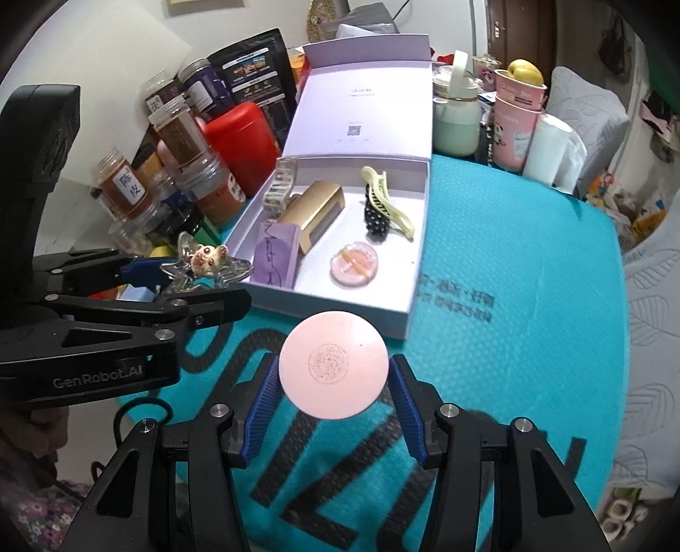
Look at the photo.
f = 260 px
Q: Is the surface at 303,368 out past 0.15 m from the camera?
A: no
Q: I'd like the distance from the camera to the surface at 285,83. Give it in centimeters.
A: 35.5
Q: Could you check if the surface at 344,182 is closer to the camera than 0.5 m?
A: yes
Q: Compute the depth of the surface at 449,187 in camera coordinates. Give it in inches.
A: 13.1
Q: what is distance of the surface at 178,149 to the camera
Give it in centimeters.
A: 28.4
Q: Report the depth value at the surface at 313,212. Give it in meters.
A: 0.307
